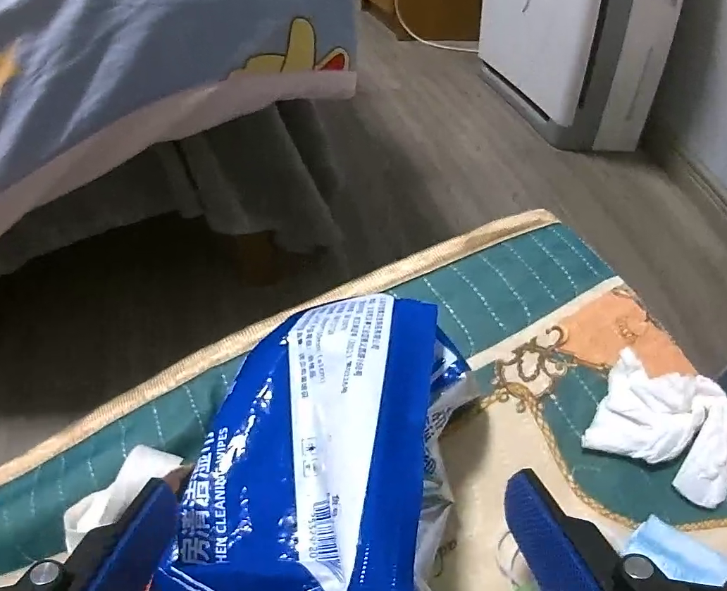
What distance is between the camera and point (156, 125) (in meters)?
0.265

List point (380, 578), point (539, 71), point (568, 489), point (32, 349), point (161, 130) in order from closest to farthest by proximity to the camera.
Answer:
point (380, 578) → point (568, 489) → point (161, 130) → point (32, 349) → point (539, 71)

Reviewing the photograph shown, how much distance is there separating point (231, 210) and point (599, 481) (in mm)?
359

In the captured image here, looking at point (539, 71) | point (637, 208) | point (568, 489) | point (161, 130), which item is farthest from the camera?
point (539, 71)

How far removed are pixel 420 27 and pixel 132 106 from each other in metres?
1.136

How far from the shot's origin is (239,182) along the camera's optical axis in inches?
15.04

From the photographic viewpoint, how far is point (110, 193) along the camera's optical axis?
346 mm

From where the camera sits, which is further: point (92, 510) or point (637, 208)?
point (637, 208)

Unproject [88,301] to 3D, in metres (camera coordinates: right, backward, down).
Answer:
(-0.386, -0.525, -0.005)

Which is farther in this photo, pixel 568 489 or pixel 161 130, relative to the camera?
pixel 161 130

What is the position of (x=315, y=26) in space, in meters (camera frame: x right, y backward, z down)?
(-0.028, -0.242, -0.177)

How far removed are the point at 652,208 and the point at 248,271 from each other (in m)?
0.697

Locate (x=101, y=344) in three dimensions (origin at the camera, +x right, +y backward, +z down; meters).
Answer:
(-0.334, -0.480, 0.052)

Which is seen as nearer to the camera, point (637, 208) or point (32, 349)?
point (32, 349)

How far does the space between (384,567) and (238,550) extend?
1.44 inches

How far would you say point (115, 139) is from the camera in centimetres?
26.4

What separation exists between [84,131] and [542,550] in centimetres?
34.5

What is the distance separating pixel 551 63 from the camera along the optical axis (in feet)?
2.227

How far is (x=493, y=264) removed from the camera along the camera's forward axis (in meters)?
0.232

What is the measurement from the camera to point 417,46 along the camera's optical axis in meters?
1.104

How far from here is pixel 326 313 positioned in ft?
0.495

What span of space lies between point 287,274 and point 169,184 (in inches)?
8.44

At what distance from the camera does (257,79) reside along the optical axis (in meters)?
0.251
